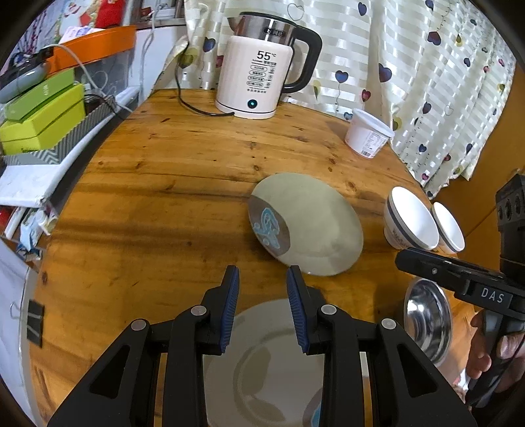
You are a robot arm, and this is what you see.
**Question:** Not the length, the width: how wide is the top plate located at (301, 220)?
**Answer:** I'd estimate 0.148 m.

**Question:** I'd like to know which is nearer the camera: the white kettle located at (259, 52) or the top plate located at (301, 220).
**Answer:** It looks like the top plate is nearer.

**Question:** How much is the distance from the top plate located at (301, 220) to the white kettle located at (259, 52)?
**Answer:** The distance is about 0.317 m.

